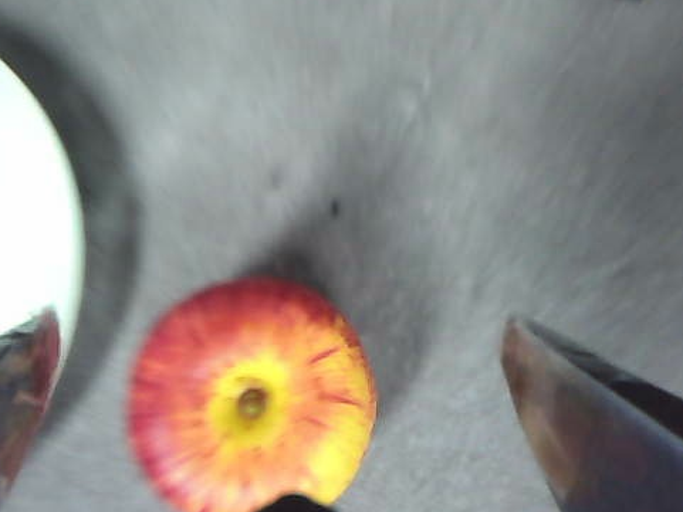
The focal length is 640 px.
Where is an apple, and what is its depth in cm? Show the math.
Position in the image: (252, 400)
Edge pixels: (130, 436), (368, 366)
Size in pixels = sqrt((368 - 130)^2 + (436 - 366)^2) = 248 px
Physical size ≈ 6.8 cm
Distance = focal length * physical size / size in pixels = 640 * 6.8 / 248 = 17.5 cm
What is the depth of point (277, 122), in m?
0.243
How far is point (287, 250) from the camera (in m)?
0.237
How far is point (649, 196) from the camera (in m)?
0.227
